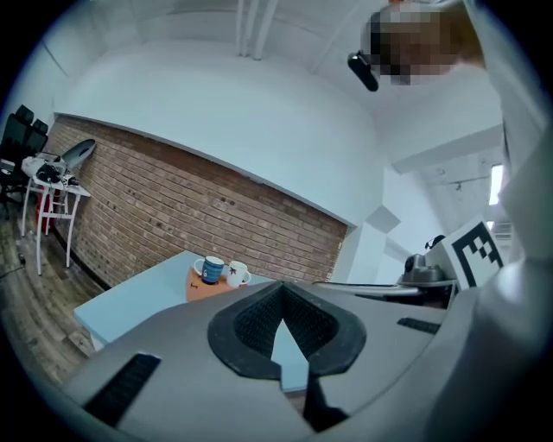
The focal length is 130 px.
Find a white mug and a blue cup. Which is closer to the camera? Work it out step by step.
White mug: pixel (238, 272), depth ≈ 48.3 cm
Blue cup: pixel (212, 269), depth ≈ 41.9 cm
Depths: 41.9 < 48.3
Answer: blue cup
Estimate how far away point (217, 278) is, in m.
0.44
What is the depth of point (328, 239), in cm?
114.0
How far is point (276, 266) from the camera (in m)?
0.99
